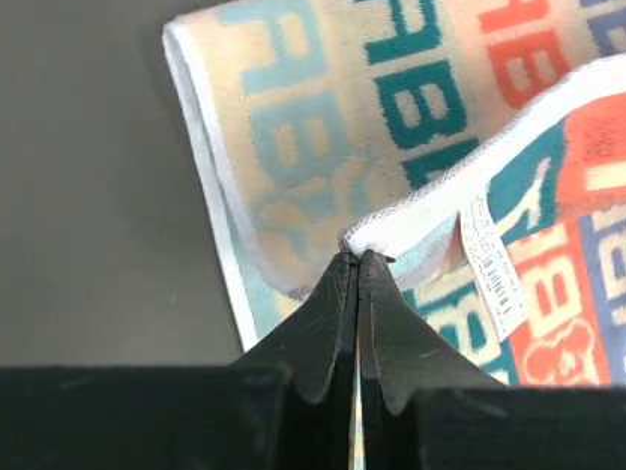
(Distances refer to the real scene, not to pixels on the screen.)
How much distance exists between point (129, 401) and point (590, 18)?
30.9 cm

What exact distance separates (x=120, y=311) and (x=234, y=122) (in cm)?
8.6

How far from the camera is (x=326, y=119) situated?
248mm

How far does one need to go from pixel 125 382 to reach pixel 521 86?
27.0 centimetres

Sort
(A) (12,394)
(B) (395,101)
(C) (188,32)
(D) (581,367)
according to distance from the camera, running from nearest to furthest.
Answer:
(A) (12,394) < (C) (188,32) < (B) (395,101) < (D) (581,367)

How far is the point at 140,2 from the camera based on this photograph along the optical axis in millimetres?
232

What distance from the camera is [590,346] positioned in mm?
314

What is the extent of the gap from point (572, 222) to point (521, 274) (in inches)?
1.83

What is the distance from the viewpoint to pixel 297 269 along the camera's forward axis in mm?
246

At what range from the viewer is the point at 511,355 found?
292mm

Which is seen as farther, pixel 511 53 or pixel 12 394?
pixel 511 53

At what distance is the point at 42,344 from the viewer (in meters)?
0.22

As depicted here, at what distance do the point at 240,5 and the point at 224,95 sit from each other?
0.04 metres

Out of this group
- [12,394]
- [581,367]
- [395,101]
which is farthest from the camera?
[581,367]

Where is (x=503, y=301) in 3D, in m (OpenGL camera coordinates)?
(0.061, -0.021, -0.185)

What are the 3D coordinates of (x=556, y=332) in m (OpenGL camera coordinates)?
(0.128, -0.051, -0.304)

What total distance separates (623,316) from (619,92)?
16.4 centimetres

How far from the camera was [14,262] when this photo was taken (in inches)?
8.67

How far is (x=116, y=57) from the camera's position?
9.05 inches

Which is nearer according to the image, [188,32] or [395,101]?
[188,32]

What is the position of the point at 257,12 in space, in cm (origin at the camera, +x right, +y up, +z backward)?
(-2.3, 9.2, -23.9)

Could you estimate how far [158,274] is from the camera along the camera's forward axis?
0.24m

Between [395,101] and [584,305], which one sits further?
[584,305]
